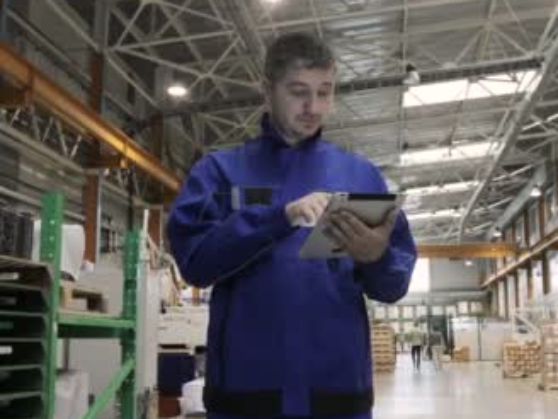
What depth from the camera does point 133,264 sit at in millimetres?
4541

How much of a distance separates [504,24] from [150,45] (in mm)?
7235

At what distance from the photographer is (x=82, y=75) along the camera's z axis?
15.3 metres

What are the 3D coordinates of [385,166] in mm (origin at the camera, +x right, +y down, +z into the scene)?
(3388, -1380, 24206)

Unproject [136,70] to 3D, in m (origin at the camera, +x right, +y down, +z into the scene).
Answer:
(-3.39, -3.33, 18.57)

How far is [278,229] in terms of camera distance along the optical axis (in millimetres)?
1583

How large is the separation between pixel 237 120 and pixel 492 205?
18307mm

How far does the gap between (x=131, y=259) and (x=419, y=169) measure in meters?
21.7

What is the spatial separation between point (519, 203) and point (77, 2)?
22.3 m

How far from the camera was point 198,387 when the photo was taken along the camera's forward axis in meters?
8.82

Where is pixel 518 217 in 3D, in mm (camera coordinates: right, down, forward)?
(11340, 367, 35749)

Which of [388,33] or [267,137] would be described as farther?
[388,33]

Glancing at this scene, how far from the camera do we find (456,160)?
24955 mm

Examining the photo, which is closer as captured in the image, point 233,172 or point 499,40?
point 233,172

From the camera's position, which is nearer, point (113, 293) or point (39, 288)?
point (39, 288)

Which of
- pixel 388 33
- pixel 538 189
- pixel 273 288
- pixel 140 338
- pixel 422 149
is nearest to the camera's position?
pixel 273 288

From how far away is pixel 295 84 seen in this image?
1809 mm

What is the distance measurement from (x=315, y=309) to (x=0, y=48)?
9905 mm

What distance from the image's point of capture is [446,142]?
75.9 ft

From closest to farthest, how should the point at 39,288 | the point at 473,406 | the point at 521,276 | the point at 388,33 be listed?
the point at 39,288, the point at 473,406, the point at 388,33, the point at 521,276

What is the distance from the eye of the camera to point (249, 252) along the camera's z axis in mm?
1601

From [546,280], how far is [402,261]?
30.1 metres

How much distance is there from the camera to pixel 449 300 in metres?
45.4
